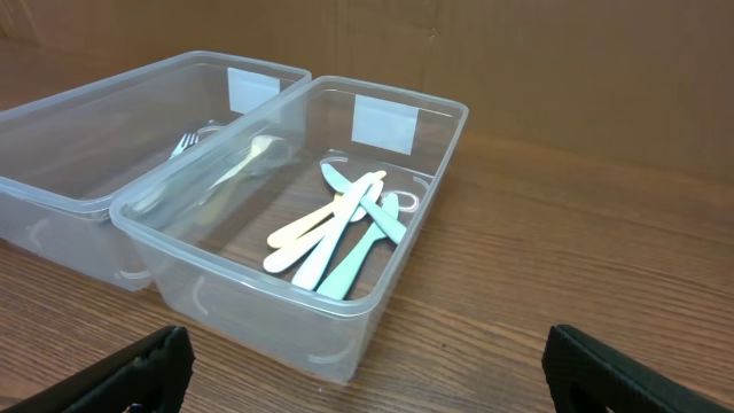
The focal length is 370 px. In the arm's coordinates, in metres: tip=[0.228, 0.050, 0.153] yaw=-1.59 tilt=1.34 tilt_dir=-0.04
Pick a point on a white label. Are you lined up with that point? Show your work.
White label: at (385, 119)
Where the gripper would land if lowered vertically: below the picture
Error right in the picture ≈ 0.034 m
Error up in the picture ≈ 0.376 m
Picture right, in the arm's axes = (cos(yaw), sin(yaw)) = (cos(-1.59), sin(-1.59)) = (-0.019, -1.000)
Picture up, in the arm's axes = (-sin(yaw), cos(yaw)) = (1.000, -0.019)
Move = error right * picture right + error up * picture up = 0.034 * (-0.019, -1.000) + 0.376 * (1.000, -0.019) = (0.375, -0.041) m
Target = tip + move = (0.228, 0.050) + (0.375, -0.041) = (0.603, 0.009) m
Length of the move = sqrt(0.375^2 + (-0.041)^2) = 0.377 m
Lined up (within 0.02 m)? 0.377 >= 0.02, so no
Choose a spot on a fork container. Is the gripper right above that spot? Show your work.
Fork container: at (90, 138)
Where the gripper would land if lowered vertically: below the picture
Error right in the picture ≈ -0.288 m
Error up in the picture ≈ 0.303 m
Picture right, in the arm's axes = (cos(yaw), sin(yaw)) = (cos(-1.59), sin(-1.59)) = (-0.019, -1.000)
Picture up, in the arm's axes = (-sin(yaw), cos(yaw)) = (1.000, -0.019)
Move = error right * picture right + error up * picture up = -0.288 * (-0.019, -1.000) + 0.303 * (1.000, -0.019) = (0.308, 0.282) m
Target = tip + move = (0.228, 0.050) + (0.308, 0.282) = (0.536, 0.332) m
Length of the move = sqrt(0.308^2 + 0.282^2) = 0.418 m
Lined up (within 0.02 m)? 0.418 >= 0.02, so no
